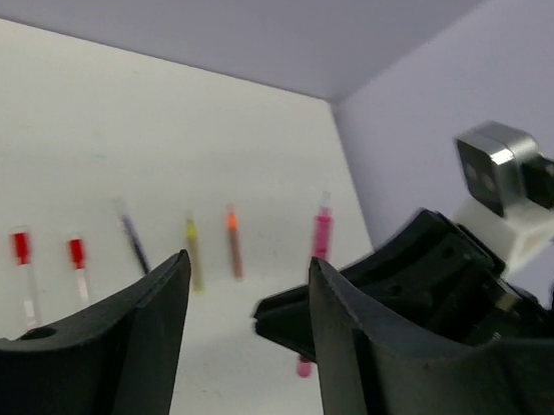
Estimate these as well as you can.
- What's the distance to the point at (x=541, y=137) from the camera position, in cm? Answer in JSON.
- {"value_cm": 64.0}
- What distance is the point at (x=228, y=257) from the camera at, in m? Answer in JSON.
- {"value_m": 0.575}
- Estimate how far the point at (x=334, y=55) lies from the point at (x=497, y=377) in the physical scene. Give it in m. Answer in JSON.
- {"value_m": 0.764}
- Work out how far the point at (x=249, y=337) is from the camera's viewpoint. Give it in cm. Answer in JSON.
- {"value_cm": 55.2}
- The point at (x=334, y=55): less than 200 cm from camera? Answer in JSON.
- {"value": true}
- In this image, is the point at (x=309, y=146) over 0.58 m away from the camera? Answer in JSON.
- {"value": true}
